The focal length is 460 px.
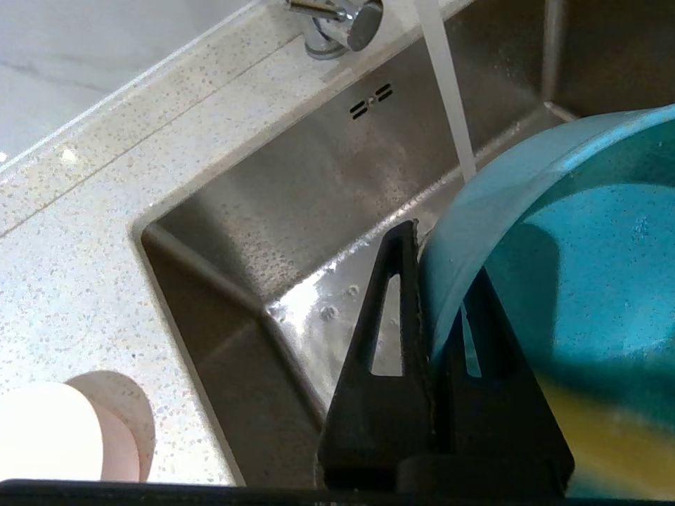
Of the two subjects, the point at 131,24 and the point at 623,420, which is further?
the point at 131,24

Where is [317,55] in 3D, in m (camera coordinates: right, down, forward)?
(-0.019, -0.195, 0.458)

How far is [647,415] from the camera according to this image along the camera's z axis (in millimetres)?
149

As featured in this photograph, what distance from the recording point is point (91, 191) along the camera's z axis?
1.549 ft

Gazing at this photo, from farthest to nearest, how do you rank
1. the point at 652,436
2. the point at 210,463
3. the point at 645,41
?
the point at 645,41 > the point at 210,463 > the point at 652,436

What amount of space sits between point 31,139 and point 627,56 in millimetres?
595

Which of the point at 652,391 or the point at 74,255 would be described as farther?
the point at 74,255

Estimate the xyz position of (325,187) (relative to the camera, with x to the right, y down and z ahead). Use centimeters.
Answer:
(-1.1, -6.9, 49.2)

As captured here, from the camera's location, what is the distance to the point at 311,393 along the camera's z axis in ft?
1.64

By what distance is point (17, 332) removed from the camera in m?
0.41

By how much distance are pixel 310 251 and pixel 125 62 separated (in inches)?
10.30

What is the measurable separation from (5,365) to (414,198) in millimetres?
437

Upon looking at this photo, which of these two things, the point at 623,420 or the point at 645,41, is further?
the point at 645,41

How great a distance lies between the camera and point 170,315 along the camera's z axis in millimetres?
366

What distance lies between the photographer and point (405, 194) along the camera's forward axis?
55.9cm

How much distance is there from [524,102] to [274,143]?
0.33 metres

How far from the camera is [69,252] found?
0.44 m

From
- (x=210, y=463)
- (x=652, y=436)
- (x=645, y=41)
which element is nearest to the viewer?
(x=652, y=436)

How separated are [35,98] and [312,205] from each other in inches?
10.67

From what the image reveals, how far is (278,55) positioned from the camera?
48.2 centimetres

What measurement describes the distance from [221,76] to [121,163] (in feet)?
0.44

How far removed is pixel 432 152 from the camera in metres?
0.53

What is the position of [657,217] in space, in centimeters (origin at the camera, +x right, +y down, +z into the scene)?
(10.4, -1.2, 13.9)
